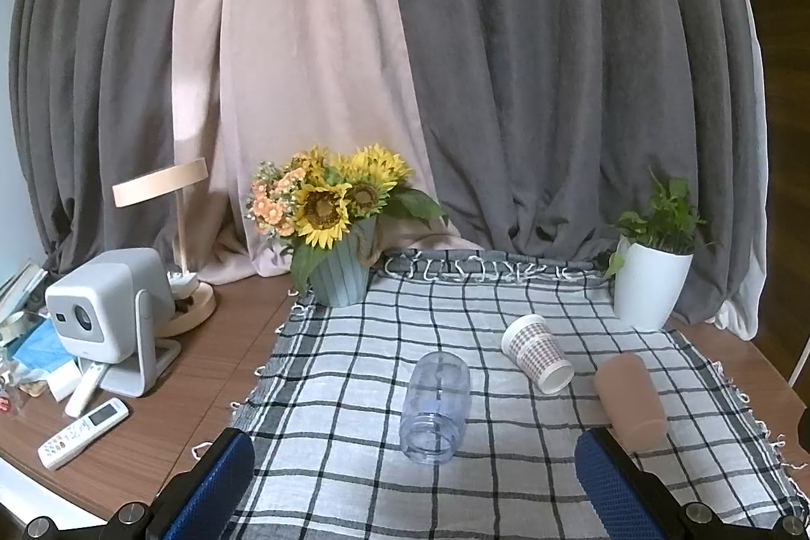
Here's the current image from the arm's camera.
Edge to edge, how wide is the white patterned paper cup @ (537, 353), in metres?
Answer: roughly 0.062 m
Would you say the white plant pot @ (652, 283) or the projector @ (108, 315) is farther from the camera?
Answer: the white plant pot
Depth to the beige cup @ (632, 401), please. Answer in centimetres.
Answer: roughly 39.3 cm
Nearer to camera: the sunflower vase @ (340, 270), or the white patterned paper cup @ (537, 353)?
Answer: the white patterned paper cup
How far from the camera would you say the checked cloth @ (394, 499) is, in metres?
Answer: roughly 0.354 m
